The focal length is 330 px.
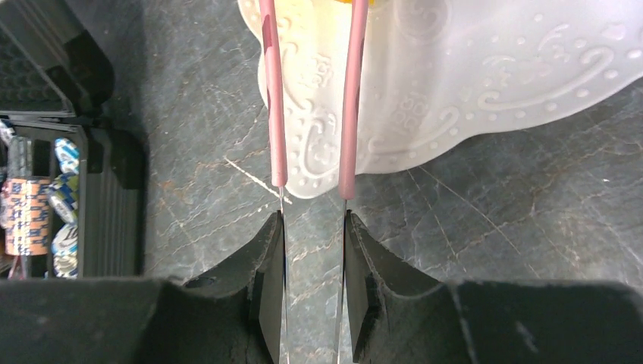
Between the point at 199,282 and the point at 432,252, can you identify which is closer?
the point at 199,282

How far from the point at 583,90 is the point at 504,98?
2.5 centimetres

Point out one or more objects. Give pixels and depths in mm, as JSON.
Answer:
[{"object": "white cake stand", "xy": [493, 75], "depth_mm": 137}]

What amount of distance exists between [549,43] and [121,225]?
31.5cm

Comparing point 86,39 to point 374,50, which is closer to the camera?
point 374,50

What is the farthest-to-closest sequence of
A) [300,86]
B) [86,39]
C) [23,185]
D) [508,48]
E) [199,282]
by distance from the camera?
[23,185] > [86,39] > [300,86] > [508,48] > [199,282]

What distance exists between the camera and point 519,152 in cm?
14.0

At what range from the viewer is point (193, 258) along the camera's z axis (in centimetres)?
26.3

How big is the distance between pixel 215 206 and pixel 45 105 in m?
0.187

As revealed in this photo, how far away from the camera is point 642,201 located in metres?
0.120

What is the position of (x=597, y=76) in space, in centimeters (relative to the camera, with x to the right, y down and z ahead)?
(9.6, -3.7, 11.2)

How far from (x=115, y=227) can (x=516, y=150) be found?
29.5 cm

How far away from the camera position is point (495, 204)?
0.478ft

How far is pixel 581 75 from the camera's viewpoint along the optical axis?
11.6 centimetres

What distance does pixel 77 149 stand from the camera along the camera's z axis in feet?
0.845

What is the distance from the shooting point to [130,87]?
1.009 feet

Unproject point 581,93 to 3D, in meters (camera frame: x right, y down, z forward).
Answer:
(0.090, -0.031, 0.112)

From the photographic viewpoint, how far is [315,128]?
0.181 meters
